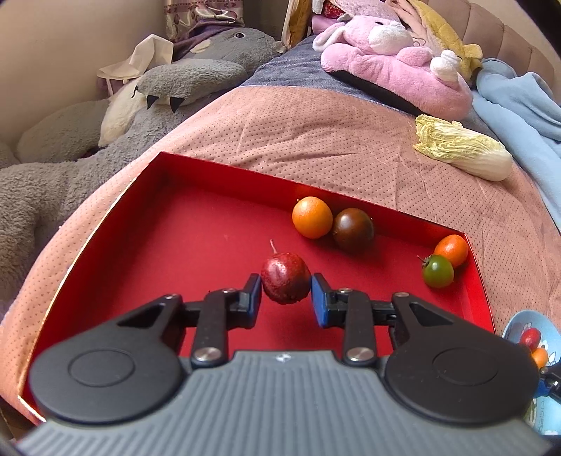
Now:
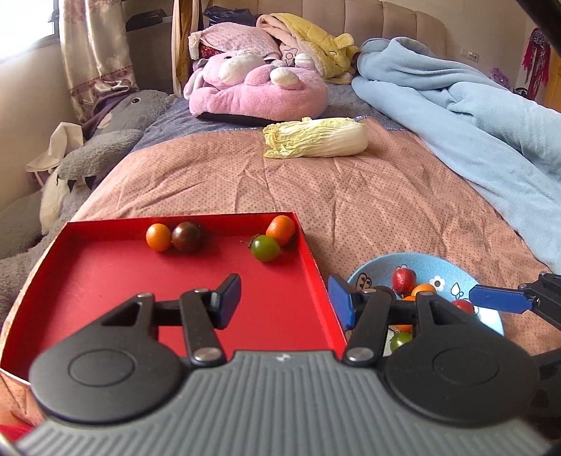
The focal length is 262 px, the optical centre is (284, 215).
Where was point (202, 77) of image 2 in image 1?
[342, 33]
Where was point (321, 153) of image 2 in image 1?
[467, 168]
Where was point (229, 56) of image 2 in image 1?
[380, 22]
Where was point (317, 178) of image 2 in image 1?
[468, 196]
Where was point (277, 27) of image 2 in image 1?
[407, 11]
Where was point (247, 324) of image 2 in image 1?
hidden
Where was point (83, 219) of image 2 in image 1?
[183, 150]
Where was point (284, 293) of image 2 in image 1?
hidden
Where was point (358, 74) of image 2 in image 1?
[475, 89]
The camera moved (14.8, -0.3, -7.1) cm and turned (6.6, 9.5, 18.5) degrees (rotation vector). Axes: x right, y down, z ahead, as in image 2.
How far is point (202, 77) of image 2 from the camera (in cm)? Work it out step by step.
Match in image 1: (342, 33)
Lens distortion: too large to triangulate
Depth by eye ≈ 64.1 cm
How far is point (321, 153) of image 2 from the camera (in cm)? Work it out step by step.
Match in image 1: (467, 168)
Lens distortion: too large to triangulate
Depth by eye ≈ 49.5 cm
